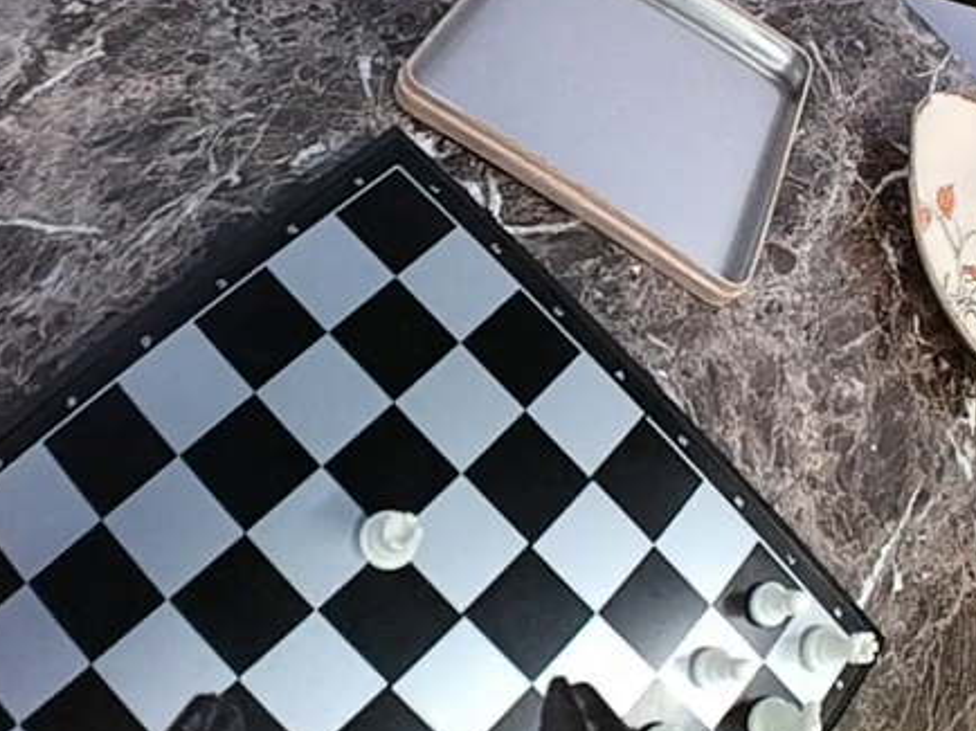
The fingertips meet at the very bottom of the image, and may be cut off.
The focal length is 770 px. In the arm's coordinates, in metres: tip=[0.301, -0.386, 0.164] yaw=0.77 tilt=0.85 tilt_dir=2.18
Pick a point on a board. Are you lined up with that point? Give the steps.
Board: pixel (142, 549)
Where the gripper would land if lowered straight down: (315, 676)
Error right in the image ≈ -0.053 m
Error up in the image ≈ 0.037 m
Image right, in the arm's axes = (cos(yaw), sin(yaw)) = (cos(0.77), sin(0.77)) = (0.718, 0.696)
Image up, in the arm's axes = (-sin(yaw), cos(yaw)) = (-0.696, 0.718)
Move = error right × image right + error up × image up = -0.053 × (0.718, 0.696) + 0.037 × (-0.696, 0.718) = (-0.064, -0.010) m
Goal = tip + move = (0.301, -0.386) + (-0.064, -0.010) = (0.237, -0.396) m
Length of the move = √((-0.064)² + (-0.010)²) = 0.065 m
Lined up (within 0.02 m)? 0.065 ≥ 0.02, so no
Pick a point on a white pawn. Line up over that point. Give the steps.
White pawn: pixel (772, 603)
Where the gripper would land if lowered straight down: (315, 676)
Error right in the image ≈ 0.156 m
Error up in the image ≈ 0.012 m
Image right, in the arm's axes = (cos(yaw), sin(yaw)) = (cos(0.77), sin(0.77)) = (0.718, 0.696)
Image up, in the arm's axes = (-sin(yaw), cos(yaw)) = (-0.696, 0.718)
Move = error right × image right + error up × image up = 0.156 × (0.718, 0.696) + 0.012 × (-0.696, 0.718) = (0.104, 0.117) m
Goal = tip + move = (0.301, -0.386) + (0.104, 0.117) = (0.405, -0.269) m
Length of the move = √(0.104² + 0.117²) = 0.157 m
Already lined up (within 0.02 m)? 0.157 ≥ 0.02, so no
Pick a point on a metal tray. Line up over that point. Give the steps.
Metal tray: pixel (588, 66)
Where the gripper would land if lowered straight down: (315, 676)
Error right in the image ≈ 0.123 m
Error up in the image ≈ 0.253 m
Image right, in the arm's axes = (cos(yaw), sin(yaw)) = (cos(0.77), sin(0.77)) = (0.718, 0.696)
Image up, in the arm's axes = (-sin(yaw), cos(yaw)) = (-0.696, 0.718)
Move = error right × image right + error up × image up = 0.123 × (0.718, 0.696) + 0.253 × (-0.696, 0.718) = (-0.088, 0.267) m
Goal = tip + move = (0.301, -0.386) + (-0.088, 0.267) = (0.213, -0.119) m
Length of the move = √((-0.088)² + 0.267²) = 0.281 m
Already lined up (within 0.02 m)? 0.281 ≥ 0.02, so no
